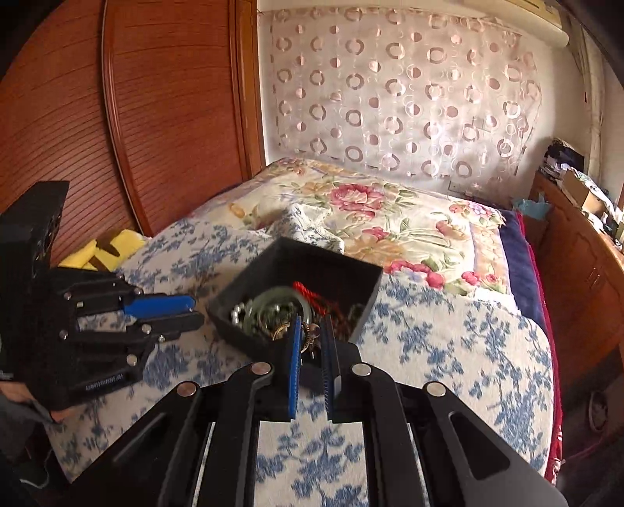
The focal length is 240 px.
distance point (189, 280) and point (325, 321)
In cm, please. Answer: 26.3
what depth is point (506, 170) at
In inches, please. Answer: 51.8
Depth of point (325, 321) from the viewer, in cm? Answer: 11.4
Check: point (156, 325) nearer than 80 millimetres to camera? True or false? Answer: false
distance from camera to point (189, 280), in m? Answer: 0.308
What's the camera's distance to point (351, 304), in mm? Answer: 262
